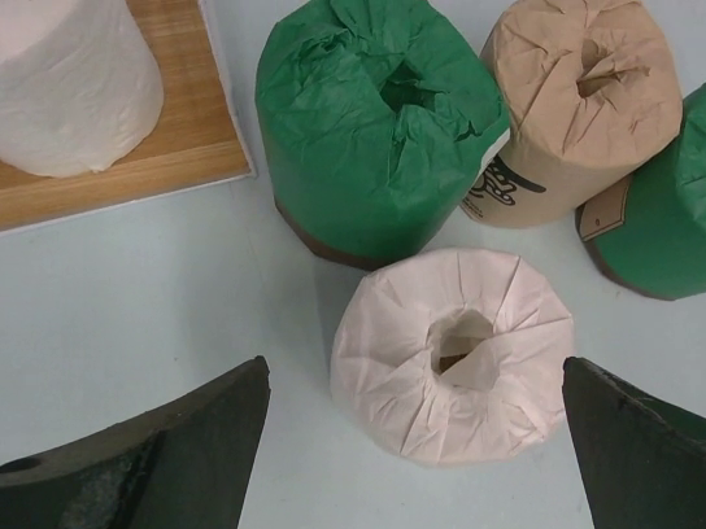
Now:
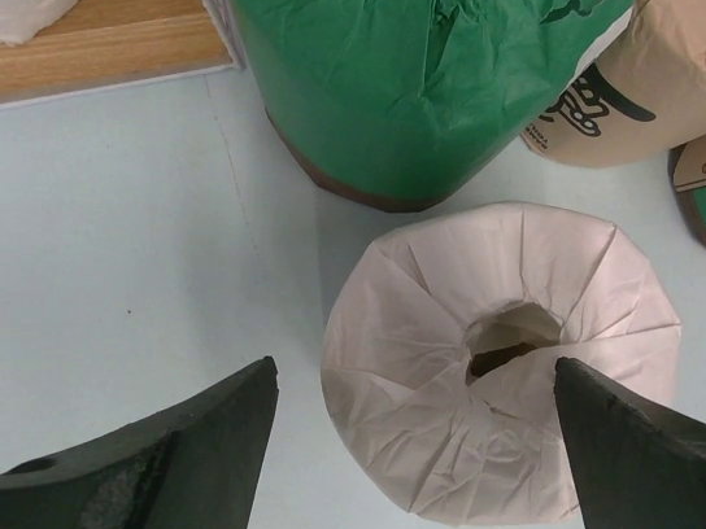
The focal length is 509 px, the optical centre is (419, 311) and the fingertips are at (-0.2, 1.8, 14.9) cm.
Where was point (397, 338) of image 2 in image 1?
[384, 336]
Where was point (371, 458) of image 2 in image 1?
[372, 417]
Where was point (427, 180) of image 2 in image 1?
[397, 242]
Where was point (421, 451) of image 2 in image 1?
[405, 411]
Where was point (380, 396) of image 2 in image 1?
[375, 374]
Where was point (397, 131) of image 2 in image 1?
[375, 209]
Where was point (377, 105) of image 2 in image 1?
[360, 194]
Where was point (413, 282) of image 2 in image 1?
[391, 300]
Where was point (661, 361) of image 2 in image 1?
[561, 342]
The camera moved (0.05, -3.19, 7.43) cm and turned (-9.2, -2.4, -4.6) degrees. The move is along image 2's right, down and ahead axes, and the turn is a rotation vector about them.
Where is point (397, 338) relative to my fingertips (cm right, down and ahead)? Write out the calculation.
Same point in image 1: (384, 336)
Lens distortion: small
Without the rotation = (384, 336) rotated by (9.2, 2.4, 4.6) degrees = (407, 252)
Disparity in y = 252 - 338 = -86 px
Pixels from centre = 252 - 311 = -59 px
Depth = (focal length * move down - pixels from centre * move ahead) / disparity = (509 * (-3.19) - (-59) * 7.43) / (-86) = (-1623.71 - (-438.37)) / (-86) = -1185.34 / (-86) = 13.8 cm
Right of the camera = (x - centre x) * depth / focal length = (397 - 419) * 13.8 / 509 = -0.6 cm
Down from the camera = (y - centre y) * depth / focal length = (338 - 311) * 13.8 / 509 = 0.7 cm
From the fingertips = (right, down, depth) - fingertips = (-0.6, 0.7, 13.8) - (-0.2, 1.8, 14.9) = (-0.4, -1.1, -1.1) cm
Between the fingers? maybe
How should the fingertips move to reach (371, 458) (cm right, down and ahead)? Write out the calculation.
Same point in image 1: (372, 417)
Lens distortion: small
Without the rotation = (372, 417) rotated by (9.2, 2.4, 4.6) degrees = (389, 331)
Disparity in y = 331 - 458 = -127 px
Pixels from centre = 331 - 311 = 20 px
Depth = (focal length * move down - pixels from centre * move ahead) / disparity = (509 * (-3.19) - 20 * 7.43) / (-127) = (-1623.71 - 148.6) / (-127) = -1772.31 / (-127) = 14.0 cm
Right of the camera = (x - centre x) * depth / focal length = (371 - 419) * 14.0 / 509 = -1.3 cm
Down from the camera = (y - centre y) * depth / focal length = (458 - 311) * 14.0 / 509 = 4.0 cm
From the fingertips = (right, down, depth) - fingertips = (-1.3, 4.0, 14.0) - (-0.2, 1.8, 14.9) = (-1.1, 2.2, -0.9) cm
Between the fingers? yes
